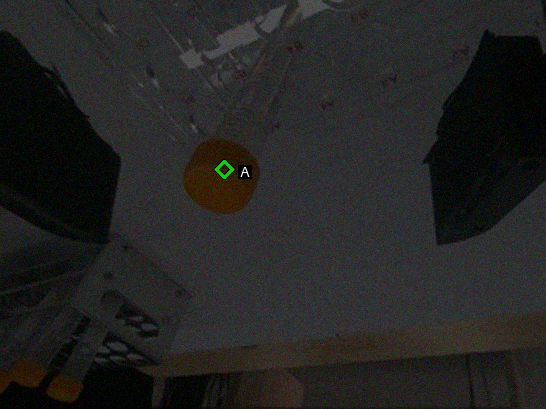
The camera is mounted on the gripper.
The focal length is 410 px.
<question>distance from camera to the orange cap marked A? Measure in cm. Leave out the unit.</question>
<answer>12</answer>
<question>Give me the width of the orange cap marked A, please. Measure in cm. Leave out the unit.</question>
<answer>2</answer>
